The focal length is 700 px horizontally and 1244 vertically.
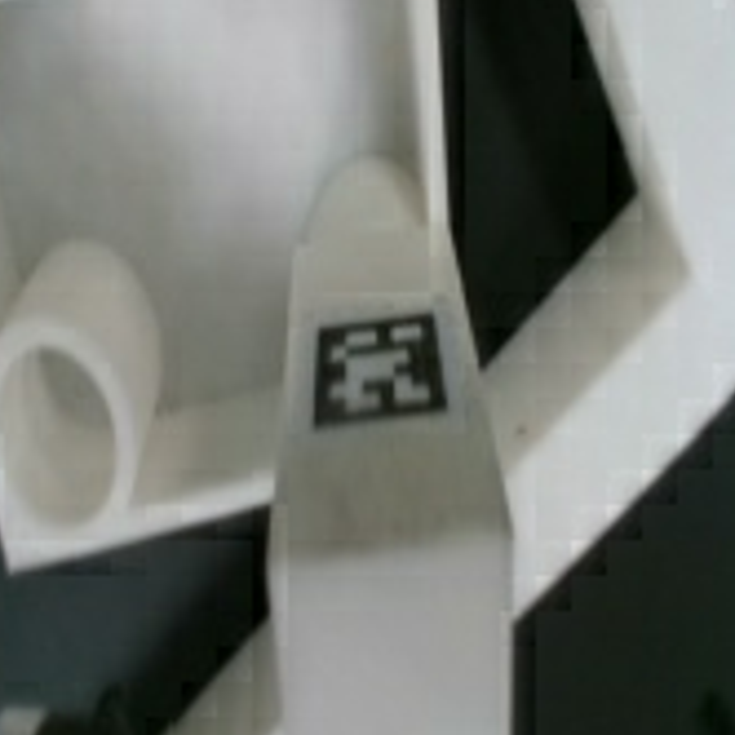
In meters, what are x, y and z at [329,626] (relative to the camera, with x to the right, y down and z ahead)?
(-0.005, 0.018, 0.087)

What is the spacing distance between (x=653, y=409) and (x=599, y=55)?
0.04m

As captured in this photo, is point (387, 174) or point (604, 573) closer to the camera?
point (387, 174)

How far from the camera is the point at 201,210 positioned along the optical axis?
164 millimetres

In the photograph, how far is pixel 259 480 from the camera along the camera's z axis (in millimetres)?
155

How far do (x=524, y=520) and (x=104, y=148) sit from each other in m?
0.11

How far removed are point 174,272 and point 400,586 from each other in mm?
100

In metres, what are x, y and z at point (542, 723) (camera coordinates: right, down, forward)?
(0.053, 0.060, 0.210)

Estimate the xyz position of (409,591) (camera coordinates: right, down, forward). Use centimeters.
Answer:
(0.5, 1.6, 8.6)

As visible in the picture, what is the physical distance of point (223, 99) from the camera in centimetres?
15.7

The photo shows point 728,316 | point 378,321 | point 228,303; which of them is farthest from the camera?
point 228,303

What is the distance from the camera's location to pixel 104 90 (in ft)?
0.51

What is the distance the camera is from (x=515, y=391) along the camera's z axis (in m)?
0.16

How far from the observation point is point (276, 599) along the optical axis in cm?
8.7

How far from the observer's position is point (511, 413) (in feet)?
0.53

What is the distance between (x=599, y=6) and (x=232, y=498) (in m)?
0.10

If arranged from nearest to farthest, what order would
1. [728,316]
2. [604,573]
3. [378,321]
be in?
[378,321] < [728,316] < [604,573]

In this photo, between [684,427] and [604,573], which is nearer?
[684,427]

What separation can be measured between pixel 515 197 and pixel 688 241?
0.129 ft

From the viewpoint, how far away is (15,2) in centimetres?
14.9

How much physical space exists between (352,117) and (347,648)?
8.8cm

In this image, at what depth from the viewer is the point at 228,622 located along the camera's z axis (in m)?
0.20

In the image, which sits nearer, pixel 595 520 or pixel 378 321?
pixel 378 321
